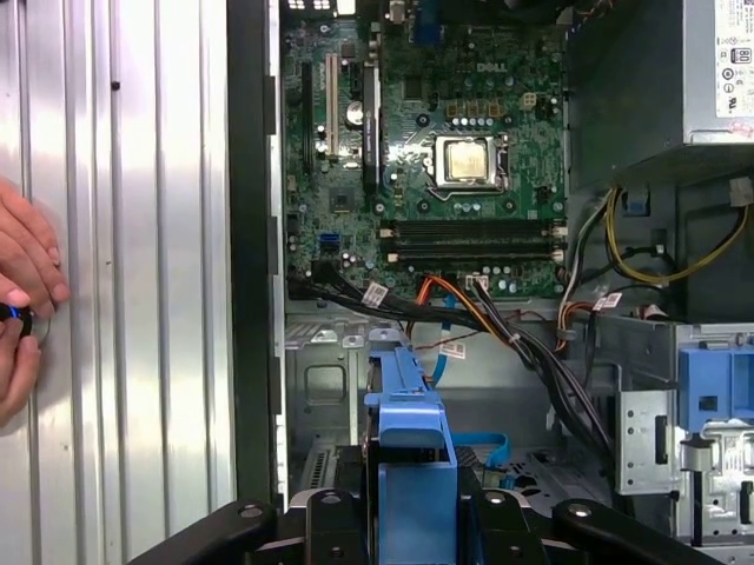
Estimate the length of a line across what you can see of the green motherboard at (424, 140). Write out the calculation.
True size ≈ 20.1 cm
Edge pixels: (424, 45), (424, 272)
Size in pixels = 272 − 45 = 227 px
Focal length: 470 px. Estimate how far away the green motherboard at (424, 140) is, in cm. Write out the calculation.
Distance = focal length × true size ÷ size in pixels = 470 × 20.1 ÷ 227 = 41.6 cm
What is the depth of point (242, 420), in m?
0.250
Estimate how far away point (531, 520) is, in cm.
11.3
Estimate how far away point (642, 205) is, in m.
0.425
